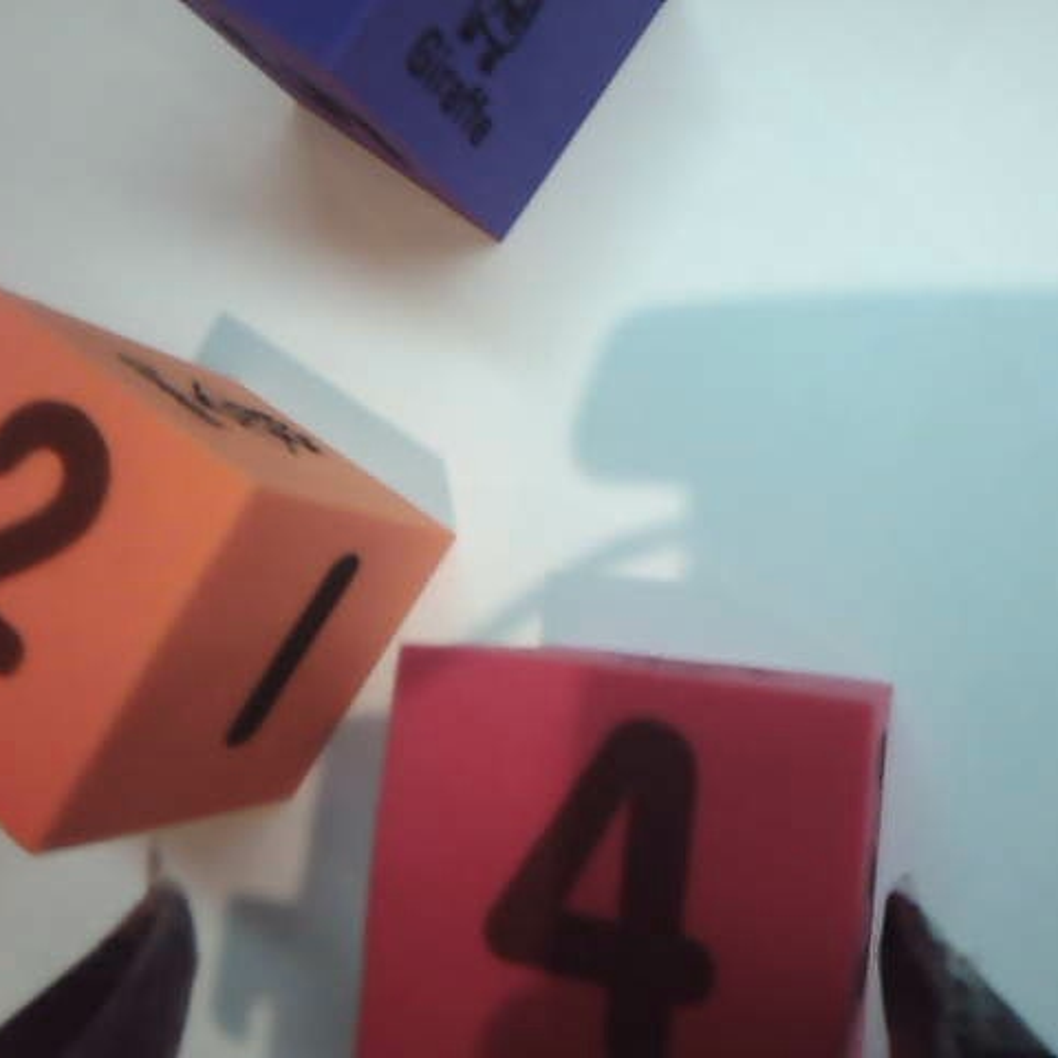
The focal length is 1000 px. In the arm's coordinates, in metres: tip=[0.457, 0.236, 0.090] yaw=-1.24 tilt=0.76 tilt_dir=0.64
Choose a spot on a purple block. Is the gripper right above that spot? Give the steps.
Purple block: pixel (470, 93)
Spot straight below the gripper: (554, 904)
Gap right in the image: about -0.023 m
Gap up in the image: about 0.103 m
Image right, in the arm's axes = (cos(yaw), sin(yaw)) = (cos(-1.24), sin(-1.24)) = (0.325, -0.946)
Image up, in the arm's axes = (-sin(yaw), cos(yaw)) = (0.946, 0.325)
Move = gap right * image right + gap up * image up = -0.023 * (0.325, -0.946) + 0.103 * (0.946, 0.325) = (0.090, 0.055) m
New position = tip + move = (0.457, 0.236) + (0.090, 0.055) = (0.547, 0.291) m
Distance to move = sqrt(0.090^2 + 0.055^2) = 0.105 m
Lined up (within 0.02 m)? 0.105 >= 0.02, so no
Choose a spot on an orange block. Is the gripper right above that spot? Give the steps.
Orange block: pixel (166, 585)
Spot straight below the gripper: (554, 904)
Gap right in the image: about -0.047 m
Gap up in the image: about 0.032 m
Image right, in the arm's axes = (cos(yaw), sin(yaw)) = (cos(-1.24), sin(-1.24)) = (0.325, -0.946)
Image up, in the arm's axes = (-sin(yaw), cos(yaw)) = (0.946, 0.325)
Move = gap right * image right + gap up * image up = -0.047 * (0.325, -0.946) + 0.032 * (0.946, 0.325) = (0.015, 0.055) m
New position = tip + move = (0.457, 0.236) + (0.015, 0.055) = (0.472, 0.291) m
Distance to move = sqrt(0.015^2 + 0.055^2) = 0.057 m
Lined up (within 0.02 m)? 0.057 >= 0.02, so no
